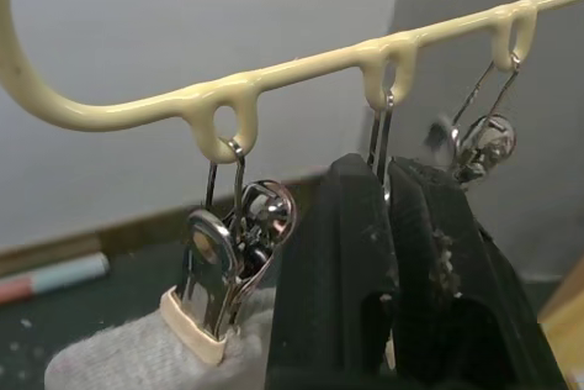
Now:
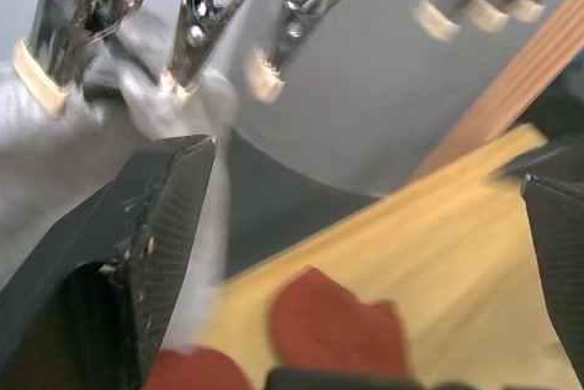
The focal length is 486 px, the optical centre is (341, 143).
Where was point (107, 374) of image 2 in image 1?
on the gripper
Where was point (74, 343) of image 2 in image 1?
on the gripper
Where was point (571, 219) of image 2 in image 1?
on the gripper
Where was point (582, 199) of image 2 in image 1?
on the gripper
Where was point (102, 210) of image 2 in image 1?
on the gripper
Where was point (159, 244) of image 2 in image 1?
on the gripper
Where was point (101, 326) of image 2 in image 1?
on the gripper
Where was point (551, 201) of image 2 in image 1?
on the gripper
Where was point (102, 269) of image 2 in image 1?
on the gripper
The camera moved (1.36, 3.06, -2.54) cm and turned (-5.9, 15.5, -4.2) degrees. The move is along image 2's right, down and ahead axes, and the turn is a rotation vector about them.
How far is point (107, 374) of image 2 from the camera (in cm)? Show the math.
Match in image 1: it moves with the camera, so can't triangulate
Depth by eye ≈ 6.9 cm
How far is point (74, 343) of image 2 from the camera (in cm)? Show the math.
Match in image 1: it moves with the camera, so can't triangulate
Depth by eye ≈ 6.1 cm
